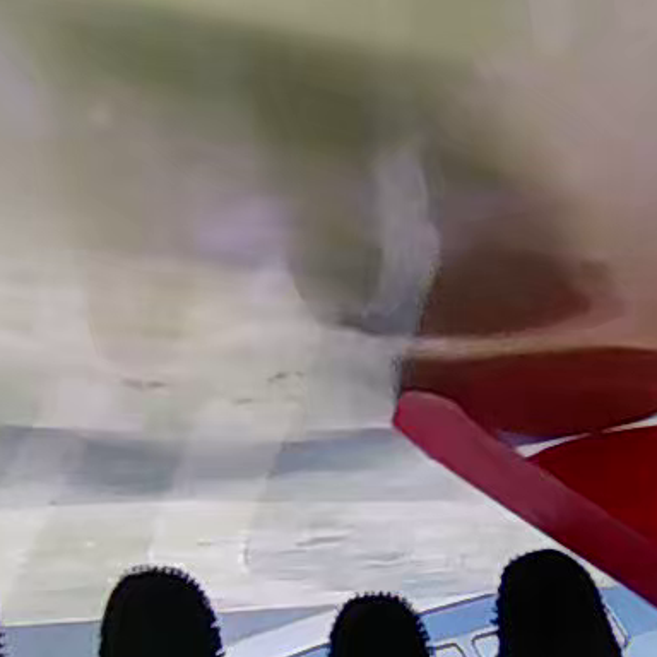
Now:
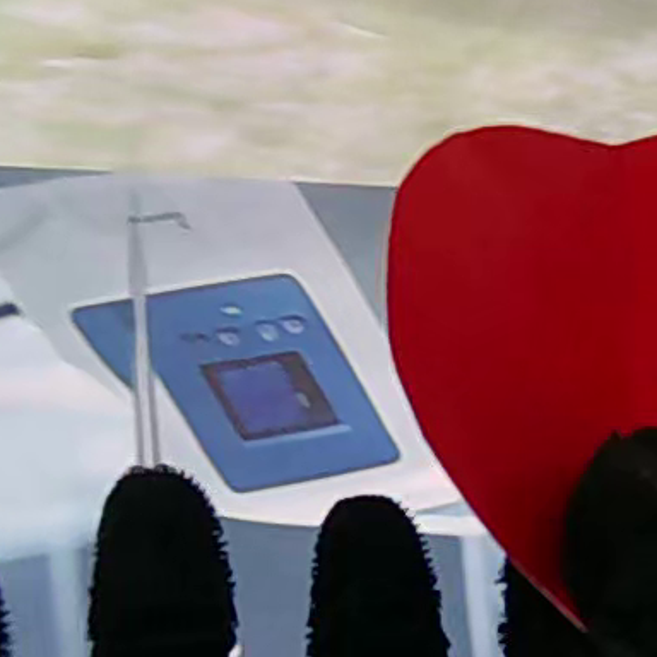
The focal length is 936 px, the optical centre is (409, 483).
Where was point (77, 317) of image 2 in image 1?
out of view
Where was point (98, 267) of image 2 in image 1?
out of view
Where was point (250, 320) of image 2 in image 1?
out of view
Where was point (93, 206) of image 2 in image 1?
out of view
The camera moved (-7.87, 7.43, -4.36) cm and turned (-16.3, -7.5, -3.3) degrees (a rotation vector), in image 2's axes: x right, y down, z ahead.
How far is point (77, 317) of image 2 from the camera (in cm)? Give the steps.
In image 1: out of view, so can't triangulate
Depth ≈ 41.9 cm
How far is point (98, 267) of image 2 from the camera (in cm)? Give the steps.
In image 1: out of view, so can't triangulate
Depth ≈ 42.1 cm
